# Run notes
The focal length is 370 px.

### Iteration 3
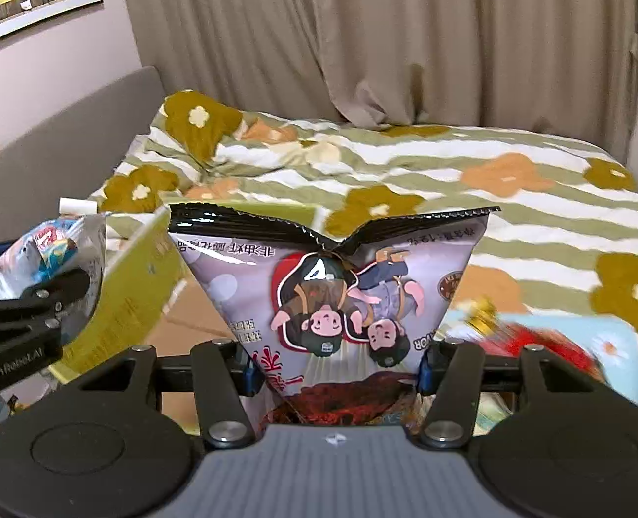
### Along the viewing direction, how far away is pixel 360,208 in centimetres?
about 98.2 cm


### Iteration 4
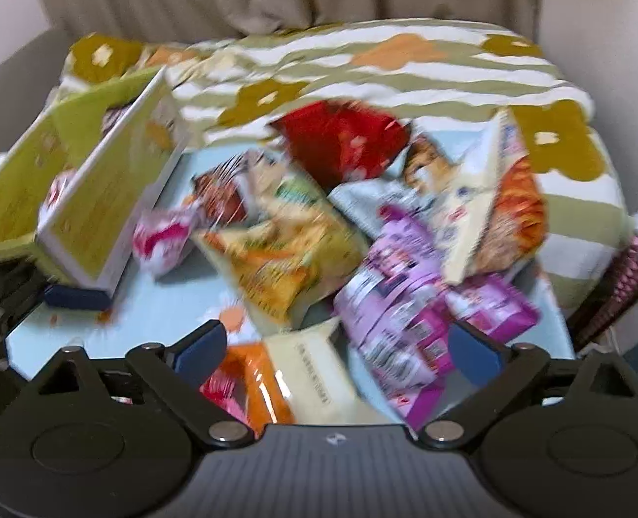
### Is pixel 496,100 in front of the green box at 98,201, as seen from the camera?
no

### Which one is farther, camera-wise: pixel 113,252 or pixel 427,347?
pixel 113,252

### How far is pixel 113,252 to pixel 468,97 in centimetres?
about 82.3 cm

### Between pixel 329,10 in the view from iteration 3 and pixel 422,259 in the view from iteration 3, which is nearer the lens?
pixel 422,259 in the view from iteration 3


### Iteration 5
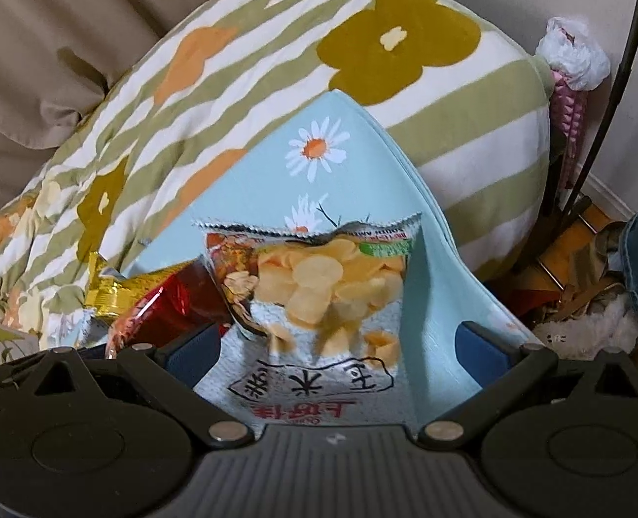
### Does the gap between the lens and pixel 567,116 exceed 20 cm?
yes

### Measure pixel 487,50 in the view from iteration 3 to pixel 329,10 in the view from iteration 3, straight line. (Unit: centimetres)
about 56.0 cm

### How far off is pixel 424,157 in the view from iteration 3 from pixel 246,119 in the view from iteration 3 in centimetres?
about 66.5 cm

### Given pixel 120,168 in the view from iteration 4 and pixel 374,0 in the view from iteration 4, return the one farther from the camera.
pixel 374,0 in the view from iteration 4

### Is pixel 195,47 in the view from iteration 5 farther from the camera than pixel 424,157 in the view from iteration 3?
no

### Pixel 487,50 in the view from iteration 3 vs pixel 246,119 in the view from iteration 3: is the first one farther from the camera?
no

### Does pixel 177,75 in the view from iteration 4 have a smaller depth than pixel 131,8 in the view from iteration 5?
no

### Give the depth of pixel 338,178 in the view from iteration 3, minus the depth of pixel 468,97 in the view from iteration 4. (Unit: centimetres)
34.7 cm

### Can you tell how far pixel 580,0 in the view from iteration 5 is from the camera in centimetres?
about 35.5 cm

